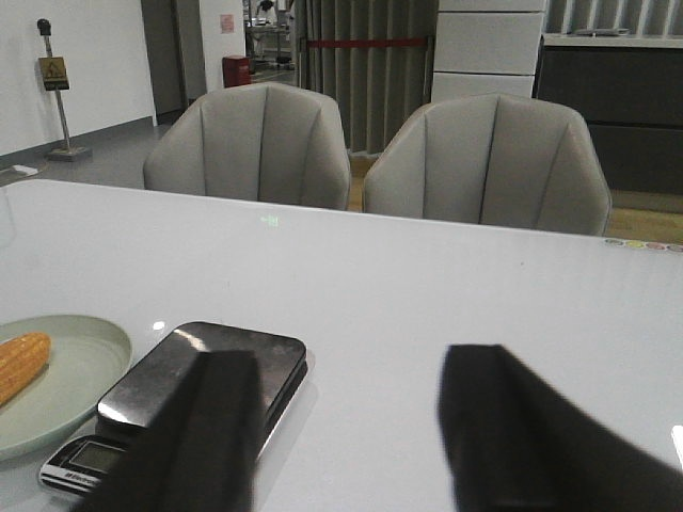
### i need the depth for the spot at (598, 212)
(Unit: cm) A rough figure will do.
96 cm

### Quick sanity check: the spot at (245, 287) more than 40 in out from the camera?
No

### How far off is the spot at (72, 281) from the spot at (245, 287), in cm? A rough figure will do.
23 cm

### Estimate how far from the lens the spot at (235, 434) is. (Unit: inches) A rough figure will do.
3 in

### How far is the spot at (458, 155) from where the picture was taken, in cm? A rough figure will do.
115 cm

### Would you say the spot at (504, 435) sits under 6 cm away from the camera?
No

